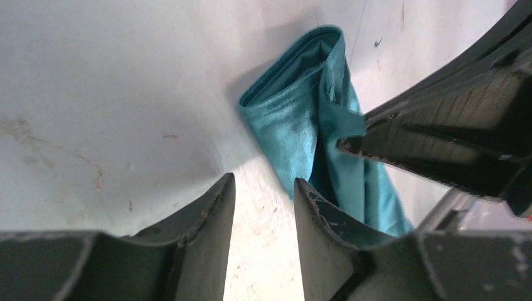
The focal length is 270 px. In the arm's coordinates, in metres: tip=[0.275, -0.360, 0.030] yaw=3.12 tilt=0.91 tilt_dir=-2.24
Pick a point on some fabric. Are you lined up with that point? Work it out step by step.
Fabric: at (300, 106)
Going straight down, the gripper lands at: (244, 175)
Error right in the image ≈ 0.026 m
Error up in the image ≈ 0.042 m
Image right, in the arm's axes = (cos(yaw), sin(yaw)) = (cos(3.12), sin(3.12)) = (-1.000, 0.022)
Image up, in the arm's axes = (-sin(yaw), cos(yaw)) = (-0.022, -1.000)
Move = error right × image right + error up × image up = 0.026 × (-1.000, 0.022) + 0.042 × (-0.022, -1.000) = (-0.027, -0.041) m
New position = tip + move = (0.275, -0.360) + (-0.027, -0.041) = (0.248, -0.401) m
Length of the move = √((-0.027)² + (-0.041)²) = 0.049 m
Lined up (within 0.02 m)? 0.049 ≥ 0.02, so no
